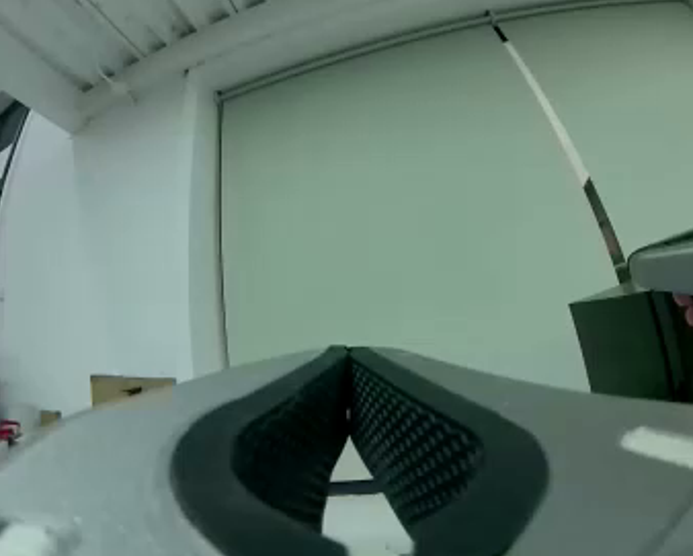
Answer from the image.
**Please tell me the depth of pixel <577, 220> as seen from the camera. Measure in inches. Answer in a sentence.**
The range from the camera to pixel <577, 220> is 44.6 inches.

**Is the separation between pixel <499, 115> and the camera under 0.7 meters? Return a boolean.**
False

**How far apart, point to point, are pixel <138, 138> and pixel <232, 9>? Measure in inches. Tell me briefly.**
Straight-line distance, pixel <138, 138> to pixel <232, 9>: 37.5 inches.

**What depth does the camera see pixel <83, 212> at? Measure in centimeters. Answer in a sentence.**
In camera coordinates, pixel <83, 212> has a depth of 149.1 centimeters.

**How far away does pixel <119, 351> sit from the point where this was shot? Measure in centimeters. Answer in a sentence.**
The range from the camera to pixel <119, 351> is 128.6 centimeters.

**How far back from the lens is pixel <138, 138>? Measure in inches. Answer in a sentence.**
Pixel <138, 138> is at a depth of 57.8 inches.

